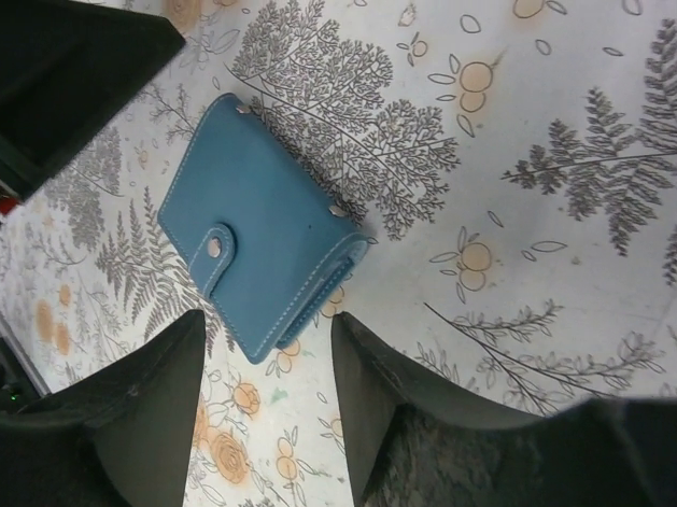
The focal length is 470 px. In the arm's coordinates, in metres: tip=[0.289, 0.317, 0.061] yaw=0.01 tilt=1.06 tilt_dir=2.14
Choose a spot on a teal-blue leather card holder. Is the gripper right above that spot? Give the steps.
Teal-blue leather card holder: at (270, 244)
Where the gripper would land: (362, 304)
Offset right in the picture ≈ -0.032 m
Offset up in the picture ≈ 0.023 m
Picture right, in the arm's axes = (cos(yaw), sin(yaw)) = (cos(0.01), sin(0.01)) = (1.000, 0.010)
Picture up, in the arm's axes = (-sin(yaw), cos(yaw)) = (-0.010, 1.000)
Move = offset right × picture right + offset up × picture up = -0.032 × (1.000, 0.010) + 0.023 × (-0.010, 1.000) = (-0.032, 0.023) m
Target = tip + move = (0.289, 0.317) + (-0.032, 0.023) = (0.257, 0.340) m
Distance to move = √((-0.032)² + 0.023²) = 0.039 m
Lined up (within 0.02 m)? 0.039 ≥ 0.02, so no
